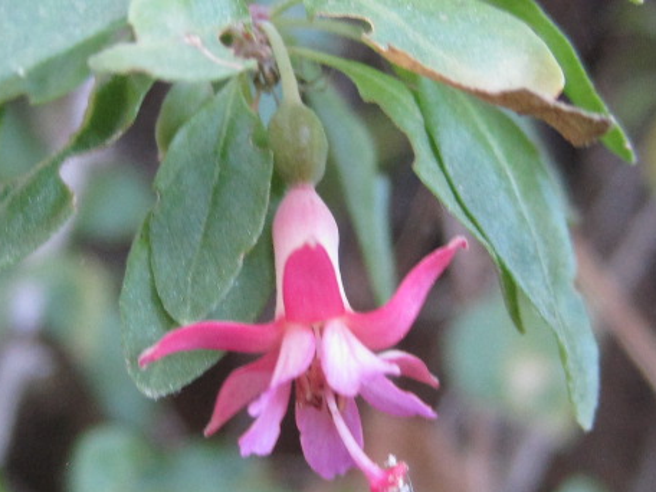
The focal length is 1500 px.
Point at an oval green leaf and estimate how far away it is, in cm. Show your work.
Location: (209, 206)
Opposite edges: (180, 321), (238, 85)
Size in pixels = √((238 - 180)² + (321 - 85)²) = 243 px
Physical size ≈ 1.6 cm
Distance from the camera = focal length · physical size / size in pixels = 1500 · 1.6 / 243 = 9.9 cm
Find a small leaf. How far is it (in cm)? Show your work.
Location: (517, 220)
Opposite edges: (433, 82), (591, 422)
Size in pixels = √((591 - 433)² + (422 - 82)²) = 375 px
Physical size ≈ 2.6 cm
Distance from the camera = focal length · physical size / size in pixels = 1500 · 2.6 / 375 = 10.4 cm
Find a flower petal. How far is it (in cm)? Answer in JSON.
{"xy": [216, 338], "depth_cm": 9.3}
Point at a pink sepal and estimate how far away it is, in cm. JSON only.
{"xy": [403, 301], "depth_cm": 9.6}
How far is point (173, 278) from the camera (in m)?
0.096
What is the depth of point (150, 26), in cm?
8.6
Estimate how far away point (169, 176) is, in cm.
9.9
